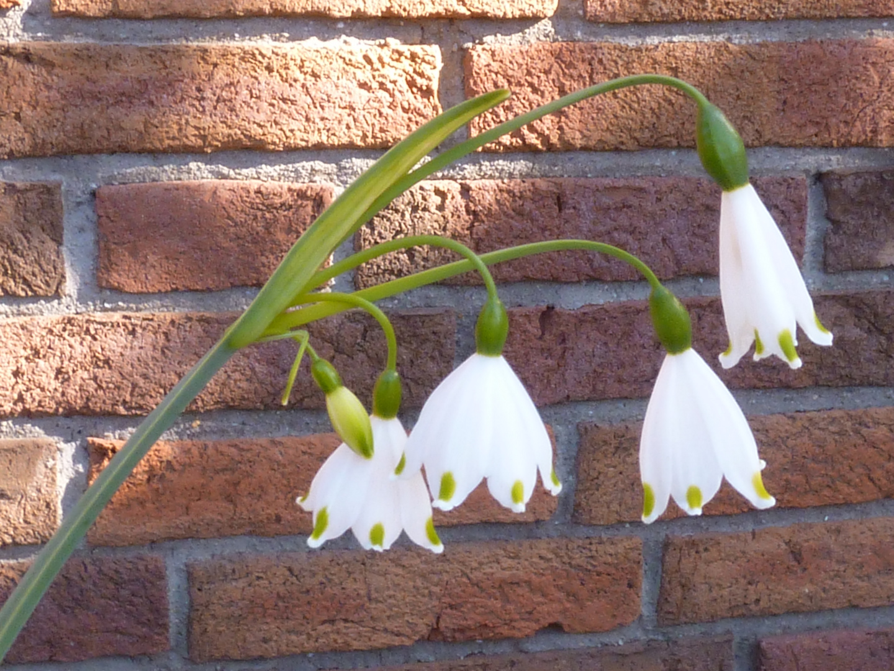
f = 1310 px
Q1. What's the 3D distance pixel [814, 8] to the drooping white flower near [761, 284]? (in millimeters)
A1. 127

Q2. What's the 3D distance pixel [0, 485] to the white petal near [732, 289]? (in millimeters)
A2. 173

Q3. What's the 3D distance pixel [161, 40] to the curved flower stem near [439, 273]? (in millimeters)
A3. 107

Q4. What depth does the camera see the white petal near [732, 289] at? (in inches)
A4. 7.7

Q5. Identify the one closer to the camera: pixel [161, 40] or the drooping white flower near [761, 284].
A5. drooping white flower near [761, 284]

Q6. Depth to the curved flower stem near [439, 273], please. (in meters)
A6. 0.205

